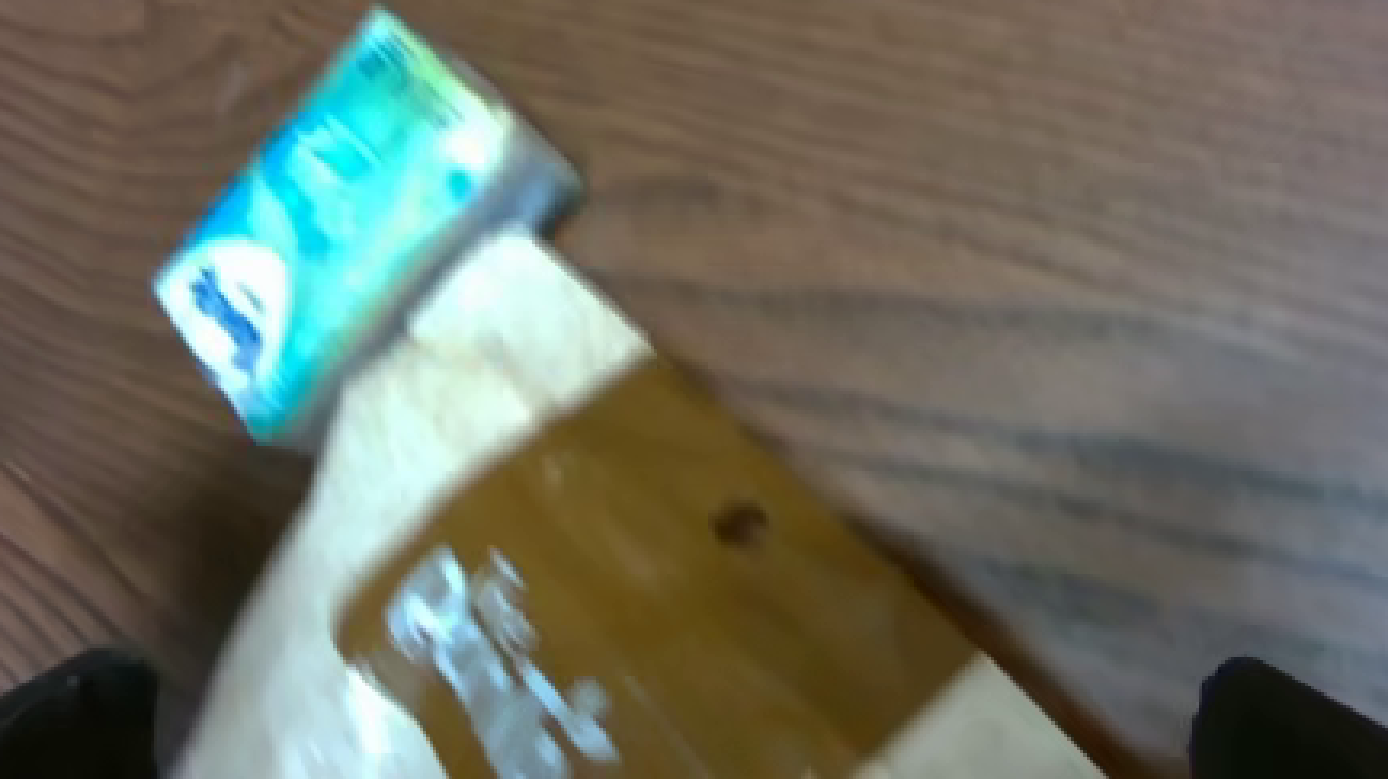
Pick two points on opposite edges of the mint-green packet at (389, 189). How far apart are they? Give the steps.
Real span ≈ 7.4 cm
Edge pixels: (210, 370), (488, 91)
Span in the image = √((488 - 210)² + (370 - 91)²) = 394 px
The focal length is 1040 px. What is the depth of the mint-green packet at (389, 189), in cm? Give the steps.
Depth = focal length × real span / span in the image = 1040 × 7.4 / 394 = 19.5 cm
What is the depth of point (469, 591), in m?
0.170
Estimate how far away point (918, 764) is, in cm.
14.4
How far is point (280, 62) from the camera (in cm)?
25.1
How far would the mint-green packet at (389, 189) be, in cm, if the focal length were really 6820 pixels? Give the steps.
Depth = focal length × real span / span in the image = 6820 × 7.4 / 394 = 128.1 cm
